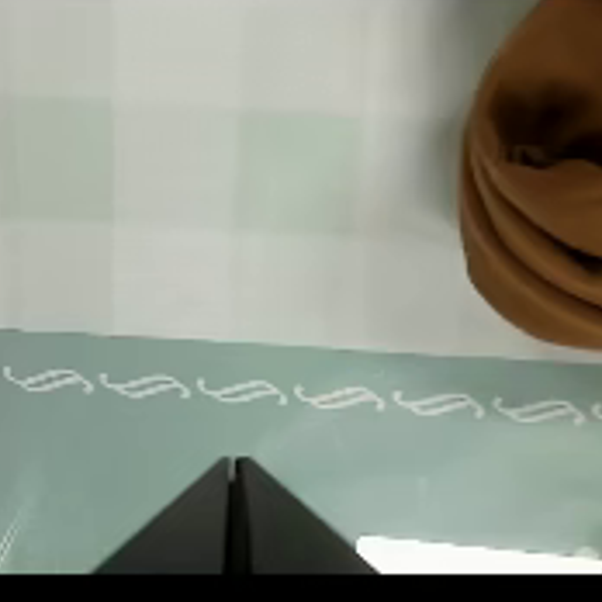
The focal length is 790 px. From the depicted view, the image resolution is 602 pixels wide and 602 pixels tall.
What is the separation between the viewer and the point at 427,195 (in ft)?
0.901

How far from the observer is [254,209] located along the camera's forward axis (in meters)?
0.271

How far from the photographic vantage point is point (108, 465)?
303 mm

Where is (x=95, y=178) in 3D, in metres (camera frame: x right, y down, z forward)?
(-0.069, -0.042, 0.264)

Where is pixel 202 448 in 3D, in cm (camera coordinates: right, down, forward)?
(-3.8, 5.7, 30.3)

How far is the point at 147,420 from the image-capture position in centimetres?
29.7

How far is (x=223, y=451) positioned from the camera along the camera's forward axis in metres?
0.303

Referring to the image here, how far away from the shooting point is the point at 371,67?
260mm

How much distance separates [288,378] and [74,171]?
10.7cm

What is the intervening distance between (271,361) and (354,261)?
4.8cm

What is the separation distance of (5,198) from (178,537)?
6.53 inches

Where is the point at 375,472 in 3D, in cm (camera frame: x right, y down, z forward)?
(2.9, 6.7, 31.0)

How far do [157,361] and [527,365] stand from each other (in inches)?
5.33

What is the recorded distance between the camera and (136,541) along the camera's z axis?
13.9cm

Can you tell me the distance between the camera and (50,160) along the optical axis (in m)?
0.261

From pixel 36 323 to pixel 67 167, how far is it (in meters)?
0.059

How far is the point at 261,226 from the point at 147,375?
0.233 feet

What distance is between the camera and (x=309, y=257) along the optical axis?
0.912 ft
